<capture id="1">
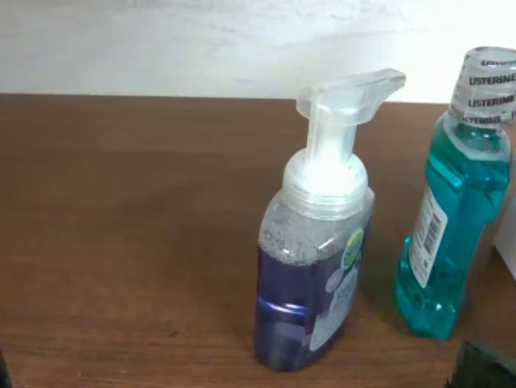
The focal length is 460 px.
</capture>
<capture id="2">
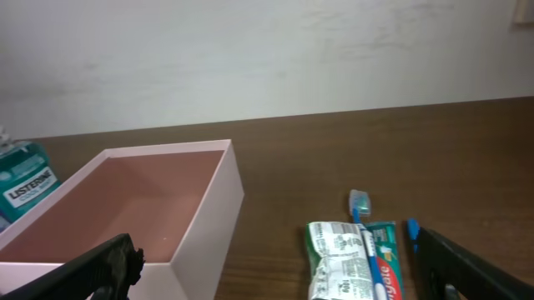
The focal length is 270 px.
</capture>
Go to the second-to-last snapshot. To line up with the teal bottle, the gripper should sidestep right.
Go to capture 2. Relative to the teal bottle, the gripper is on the right.
